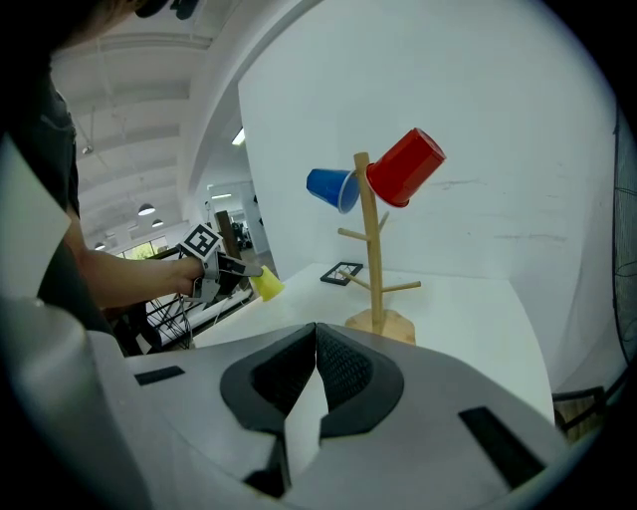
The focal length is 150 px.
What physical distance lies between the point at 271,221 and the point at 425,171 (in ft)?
2.95

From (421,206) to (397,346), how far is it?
0.47 meters

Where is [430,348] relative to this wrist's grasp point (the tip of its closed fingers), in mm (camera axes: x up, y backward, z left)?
(-129, -114, -223)

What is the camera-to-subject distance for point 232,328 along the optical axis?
0.40m

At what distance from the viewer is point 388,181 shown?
0.500 feet

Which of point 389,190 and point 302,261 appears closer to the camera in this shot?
point 389,190

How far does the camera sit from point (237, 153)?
3356 mm

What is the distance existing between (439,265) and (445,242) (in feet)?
0.26

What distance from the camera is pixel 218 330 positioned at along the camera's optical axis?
0.40 meters

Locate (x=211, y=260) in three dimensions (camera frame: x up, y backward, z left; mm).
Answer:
(-14, -265, 215)

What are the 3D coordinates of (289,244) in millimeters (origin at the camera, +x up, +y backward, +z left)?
(53, -879, 172)

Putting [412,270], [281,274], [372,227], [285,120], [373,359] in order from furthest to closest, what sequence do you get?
[281,274]
[285,120]
[412,270]
[372,227]
[373,359]

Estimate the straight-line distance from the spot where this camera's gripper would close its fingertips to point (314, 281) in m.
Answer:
0.49

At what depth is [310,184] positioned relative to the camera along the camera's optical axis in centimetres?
24.2

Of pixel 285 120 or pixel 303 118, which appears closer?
pixel 303 118

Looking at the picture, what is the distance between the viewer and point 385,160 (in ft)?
0.48

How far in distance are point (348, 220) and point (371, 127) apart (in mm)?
346

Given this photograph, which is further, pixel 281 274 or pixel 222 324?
pixel 281 274

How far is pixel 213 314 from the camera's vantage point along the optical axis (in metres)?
1.73

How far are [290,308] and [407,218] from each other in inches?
18.67

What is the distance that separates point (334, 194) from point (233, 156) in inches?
183.57

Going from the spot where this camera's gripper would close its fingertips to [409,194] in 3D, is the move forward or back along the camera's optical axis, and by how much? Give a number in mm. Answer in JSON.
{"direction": "forward", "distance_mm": 52}

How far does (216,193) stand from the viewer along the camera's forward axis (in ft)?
12.19

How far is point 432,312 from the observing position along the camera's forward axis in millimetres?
298

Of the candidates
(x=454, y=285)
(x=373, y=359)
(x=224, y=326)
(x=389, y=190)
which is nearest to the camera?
(x=373, y=359)

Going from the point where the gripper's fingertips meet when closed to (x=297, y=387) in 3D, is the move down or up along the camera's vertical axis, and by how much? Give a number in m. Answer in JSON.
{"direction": "down", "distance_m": 0.035}

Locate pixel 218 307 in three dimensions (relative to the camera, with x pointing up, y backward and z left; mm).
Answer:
(-779, -1871, 1439)
